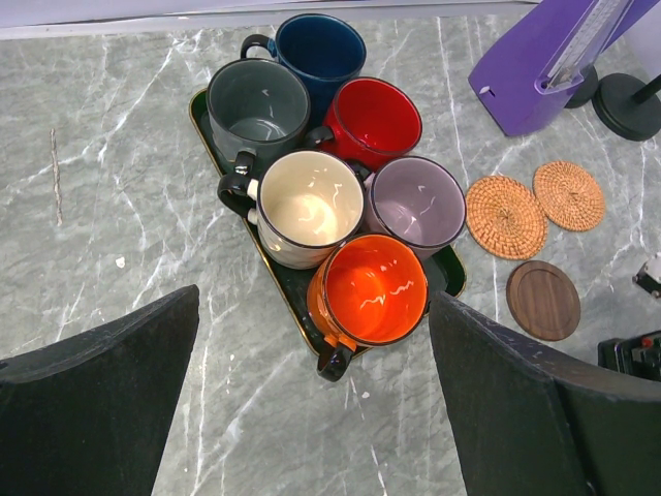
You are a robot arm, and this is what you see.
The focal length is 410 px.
Q1. Fingertips: closer than 10 centimetres to the black tray seen at <444, 269>? Return JSON.
A1. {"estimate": false}

Q2. From the wrist camera view, how far is the smooth brown disc seen at <542, 297> from the fingertips in centimeters? Return JSON.
A2. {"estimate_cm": 38.2}

Q3. How far in the gripper's pointing direction does the coaster seen at <506, 221> lie beyond the fingertips in centimeters? Return JSON.
A3. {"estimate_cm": 24.6}

Q4. The coaster seen at <506, 221> is on the left or the right of the end effector? Return JSON.
A4. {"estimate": "right"}

